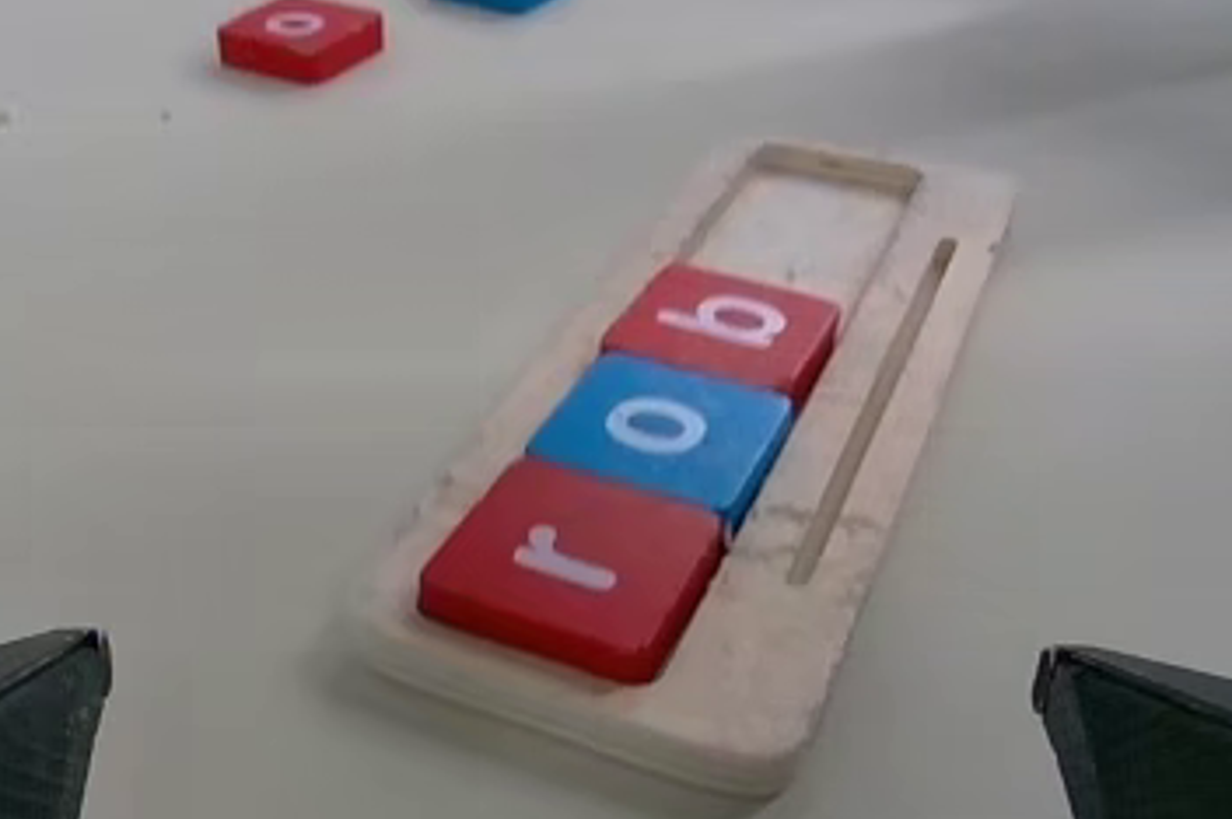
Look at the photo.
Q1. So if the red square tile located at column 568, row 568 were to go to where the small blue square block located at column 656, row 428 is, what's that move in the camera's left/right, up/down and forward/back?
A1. right 15 millimetres; up 21 millimetres; forward 24 millimetres

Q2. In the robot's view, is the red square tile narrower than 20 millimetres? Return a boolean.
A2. false

